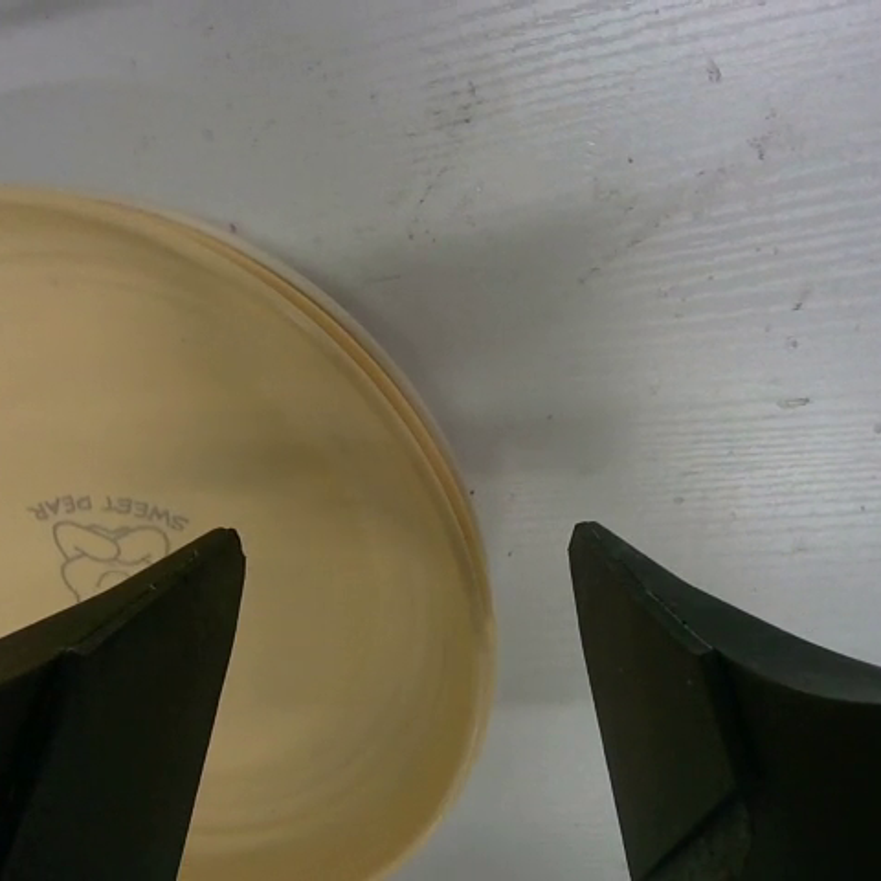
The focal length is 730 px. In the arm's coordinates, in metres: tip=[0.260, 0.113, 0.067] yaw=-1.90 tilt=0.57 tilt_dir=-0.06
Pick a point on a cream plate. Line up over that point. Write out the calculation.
Cream plate: at (87, 384)
Spot straight below the gripper: (422, 501)
Offset right in the image ~ -0.086 m
Offset up in the image ~ 0.023 m
Image right, in the arm's axes = (cos(yaw), sin(yaw)) = (cos(-1.90), sin(-1.90)) = (-0.323, -0.946)
Image up, in the arm's axes = (-sin(yaw), cos(yaw)) = (0.946, -0.323)
Move = offset right * image right + offset up * image up = -0.086 * (-0.323, -0.946) + 0.023 * (0.946, -0.323) = (0.050, 0.074) m
New position = tip + move = (0.260, 0.113) + (0.050, 0.074) = (0.310, 0.187) m
Distance to move = sqrt(0.050**2 + 0.074**2) = 0.089 m
Lined up to begin with (within 0.02 m)? 0.089 >= 0.02, so no
